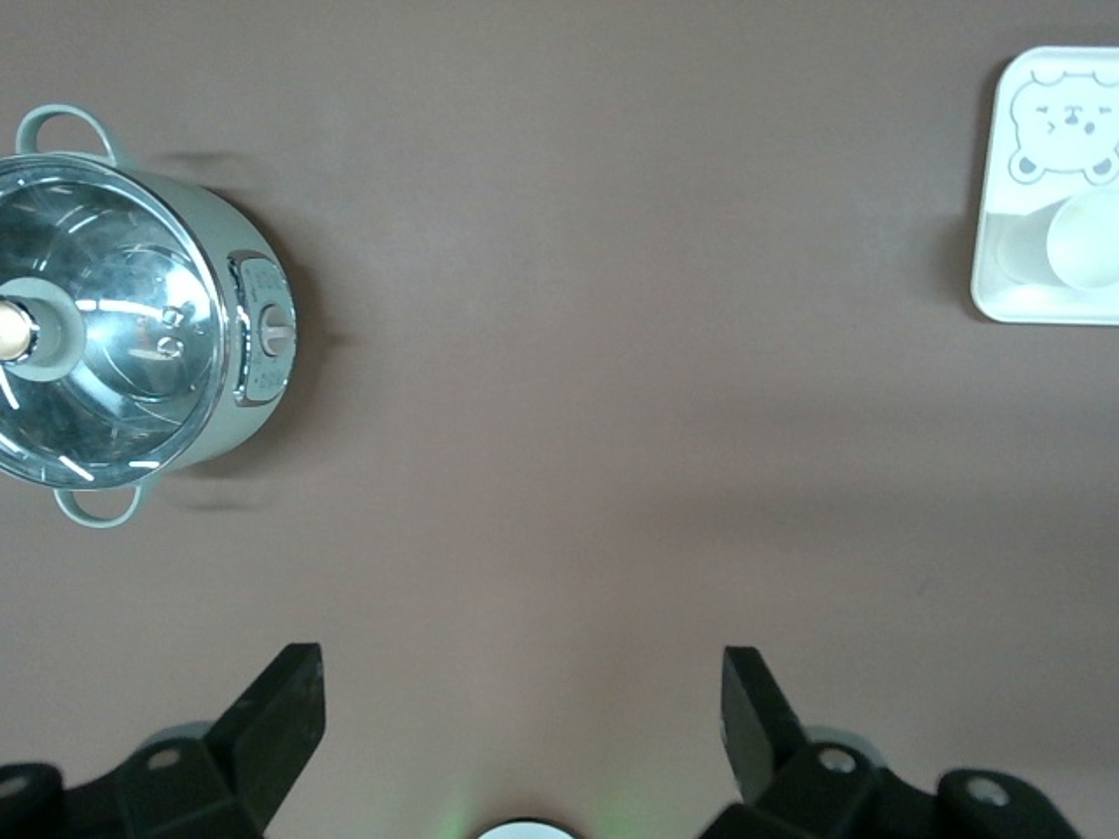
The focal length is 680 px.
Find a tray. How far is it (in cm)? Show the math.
Pixel: (1016, 282)
Opposite edges: (1044, 48), (1044, 324)
Size in the image = 324 - 48 = 276 px
Real size ≈ 22.4 cm
Depth = focal length × real size / size in the image = 680 × 22.4 / 276 = 55.2 cm
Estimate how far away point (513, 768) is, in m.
0.68
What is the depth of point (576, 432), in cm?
62.3
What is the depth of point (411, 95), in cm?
57.7
